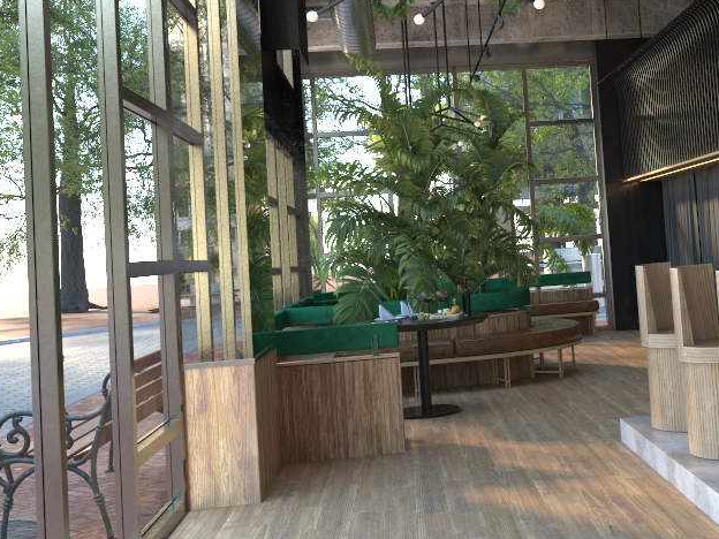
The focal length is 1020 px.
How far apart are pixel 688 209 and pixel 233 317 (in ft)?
25.9

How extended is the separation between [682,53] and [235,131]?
6.34m

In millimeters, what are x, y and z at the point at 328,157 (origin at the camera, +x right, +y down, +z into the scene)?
(-409, -1523, 14068)

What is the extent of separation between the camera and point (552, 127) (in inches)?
549

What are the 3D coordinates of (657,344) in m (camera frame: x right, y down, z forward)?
(1.72, 0.45, 5.83)

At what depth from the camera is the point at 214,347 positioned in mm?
5866

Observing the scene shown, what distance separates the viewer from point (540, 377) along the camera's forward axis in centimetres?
982

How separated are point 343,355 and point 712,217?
15.9 ft

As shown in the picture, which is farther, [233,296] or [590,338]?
[590,338]

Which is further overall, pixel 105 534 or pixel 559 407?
pixel 559 407

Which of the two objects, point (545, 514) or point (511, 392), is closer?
point (545, 514)

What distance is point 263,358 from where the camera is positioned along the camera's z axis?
6.24m

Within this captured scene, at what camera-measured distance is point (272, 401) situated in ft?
21.5

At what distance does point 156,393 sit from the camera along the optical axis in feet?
18.2

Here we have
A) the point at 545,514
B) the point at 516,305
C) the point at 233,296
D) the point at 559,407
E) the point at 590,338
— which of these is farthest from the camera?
the point at 590,338

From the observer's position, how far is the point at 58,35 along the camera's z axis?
4.19 meters

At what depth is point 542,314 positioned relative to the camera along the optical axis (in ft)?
43.8

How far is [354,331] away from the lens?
22.5ft

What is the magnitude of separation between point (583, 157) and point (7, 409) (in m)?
11.3

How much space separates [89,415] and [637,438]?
311 cm

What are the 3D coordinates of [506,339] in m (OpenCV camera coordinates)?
(1.32, 0.63, 9.24)

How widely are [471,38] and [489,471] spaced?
27.1 ft

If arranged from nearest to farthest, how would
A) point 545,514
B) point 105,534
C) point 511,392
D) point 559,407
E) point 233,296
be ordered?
point 105,534 → point 545,514 → point 233,296 → point 559,407 → point 511,392
